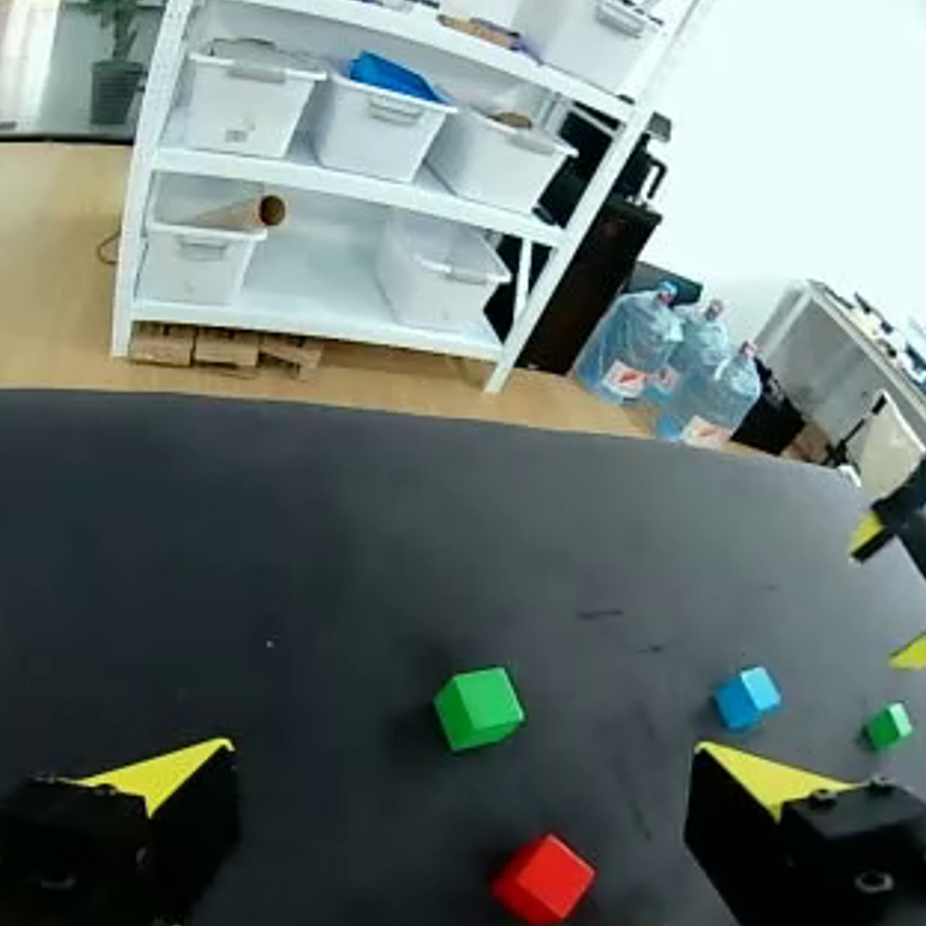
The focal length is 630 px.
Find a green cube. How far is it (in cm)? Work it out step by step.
Position in the image: (476, 704)
Opposite edges: (440, 720), (516, 695)
Size in pixels = √((516 − 440)² + (720 − 695)²) = 80 px
Physical size ≈ 4.0 cm
Distance from the camera = focal length × physical size ÷ size in pixels = 630 × 4.0 ÷ 80 = 31.5 cm
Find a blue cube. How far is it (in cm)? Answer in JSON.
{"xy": [746, 695], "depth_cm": 37.6}
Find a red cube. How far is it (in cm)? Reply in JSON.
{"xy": [541, 882], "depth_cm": 24.2}
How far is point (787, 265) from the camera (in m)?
2.35
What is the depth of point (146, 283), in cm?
132.9
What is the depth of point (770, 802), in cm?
7.6
